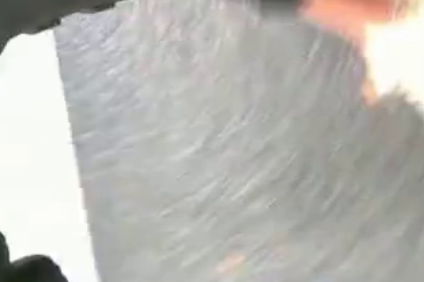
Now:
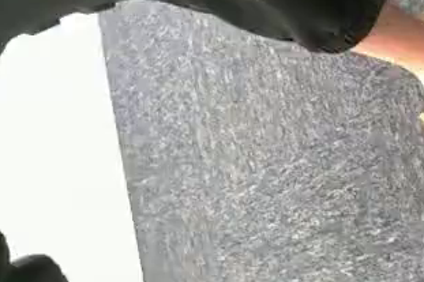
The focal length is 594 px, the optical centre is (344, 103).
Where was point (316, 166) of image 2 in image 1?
[258, 129]
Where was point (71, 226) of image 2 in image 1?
[2, 181]
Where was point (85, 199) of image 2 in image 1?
[18, 154]
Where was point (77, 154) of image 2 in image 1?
[11, 107]
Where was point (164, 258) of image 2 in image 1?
[99, 216]
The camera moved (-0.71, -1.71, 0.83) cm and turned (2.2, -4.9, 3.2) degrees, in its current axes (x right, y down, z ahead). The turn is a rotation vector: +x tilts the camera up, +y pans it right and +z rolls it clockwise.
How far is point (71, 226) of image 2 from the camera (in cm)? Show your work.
Same point in image 1: (2, 181)
Lens distortion: small
With the camera's turn undone = (2, 181) rotated by (-2.2, 4.9, -3.2) degrees = (70, 217)
Disparity in y = 217 - 226 = -9 px, too small to triangulate
Estimated depth ≈ 115.5 cm
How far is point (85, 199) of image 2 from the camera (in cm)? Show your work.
Same point in image 1: (18, 154)
Lens distortion: small
With the camera's turn undone = (18, 154) rotated by (-2.2, 4.9, -3.2) degrees = (84, 191)
Disparity in y = 191 - 199 = -8 px, too small to triangulate
Estimated depth ≈ 118.9 cm
